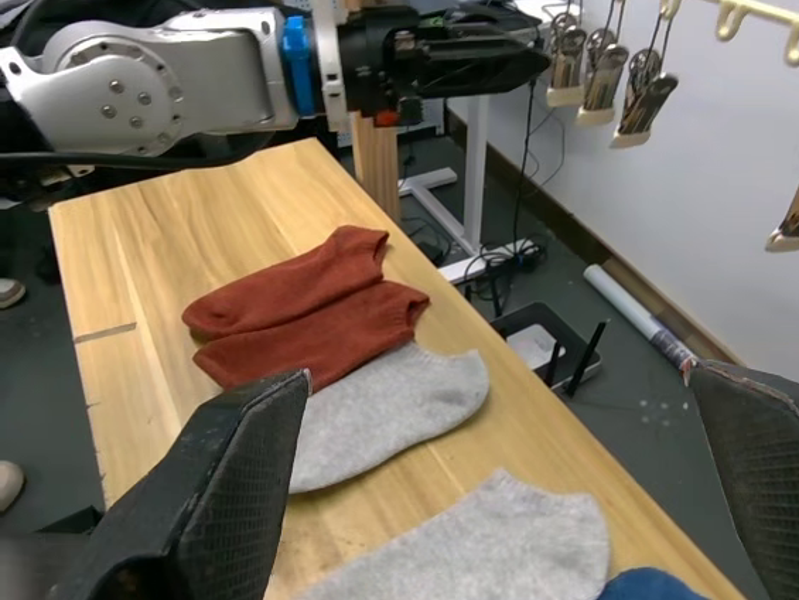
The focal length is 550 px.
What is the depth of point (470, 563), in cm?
31.8
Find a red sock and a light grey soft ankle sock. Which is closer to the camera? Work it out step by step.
Red sock: at (275, 296), depth ≈ 47.6 cm
Light grey soft ankle sock: at (413, 395), depth ≈ 40.1 cm
Compare the depths: 40.1 < 47.6
Closer: light grey soft ankle sock
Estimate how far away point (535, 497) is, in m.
0.345
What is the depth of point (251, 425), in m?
0.078
